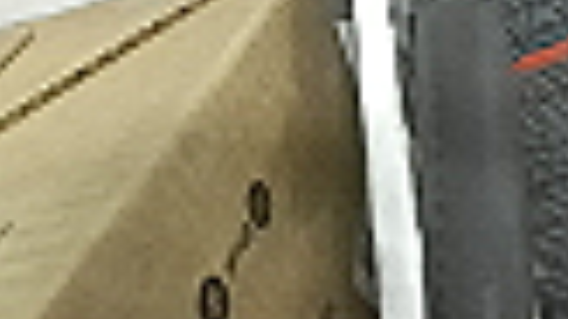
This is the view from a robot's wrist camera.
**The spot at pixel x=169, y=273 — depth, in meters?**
Close to 0.110 meters.

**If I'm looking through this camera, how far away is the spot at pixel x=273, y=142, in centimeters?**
Depth: 15.2 centimeters.

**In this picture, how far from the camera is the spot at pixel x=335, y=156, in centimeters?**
Around 18.1 centimeters.

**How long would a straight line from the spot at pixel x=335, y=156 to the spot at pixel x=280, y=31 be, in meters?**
Looks like 0.040 meters.

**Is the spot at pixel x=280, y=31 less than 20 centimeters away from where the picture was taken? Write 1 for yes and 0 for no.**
1

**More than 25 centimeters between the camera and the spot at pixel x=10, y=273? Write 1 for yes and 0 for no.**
0

